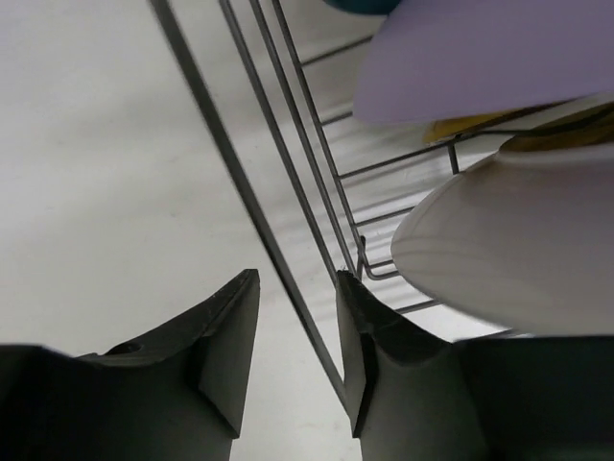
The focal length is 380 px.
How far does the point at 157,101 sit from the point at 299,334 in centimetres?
18.8

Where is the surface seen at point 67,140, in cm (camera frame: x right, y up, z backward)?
(-14.4, 5.6, -22.0)

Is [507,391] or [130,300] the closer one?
[507,391]

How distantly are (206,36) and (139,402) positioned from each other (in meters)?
0.190

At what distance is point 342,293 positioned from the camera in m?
0.115

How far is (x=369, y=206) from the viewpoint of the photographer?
0.236 meters

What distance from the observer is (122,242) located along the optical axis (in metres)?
0.253

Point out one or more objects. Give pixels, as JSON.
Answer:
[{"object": "lavender plate", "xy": [480, 58]}, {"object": "white plate", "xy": [517, 250]}]

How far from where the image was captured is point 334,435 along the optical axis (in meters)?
0.350

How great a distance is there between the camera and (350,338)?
0.094 meters

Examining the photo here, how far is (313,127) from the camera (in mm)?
212

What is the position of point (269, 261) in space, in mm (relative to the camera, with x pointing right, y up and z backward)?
(-28, -18, -258)

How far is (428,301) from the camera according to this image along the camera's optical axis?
271 millimetres

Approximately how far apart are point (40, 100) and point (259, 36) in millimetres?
130

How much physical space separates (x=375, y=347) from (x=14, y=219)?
0.274 metres

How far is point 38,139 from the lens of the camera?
0.723 feet

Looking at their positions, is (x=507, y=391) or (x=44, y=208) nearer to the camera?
(x=507, y=391)

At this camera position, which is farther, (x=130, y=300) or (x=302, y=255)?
(x=130, y=300)
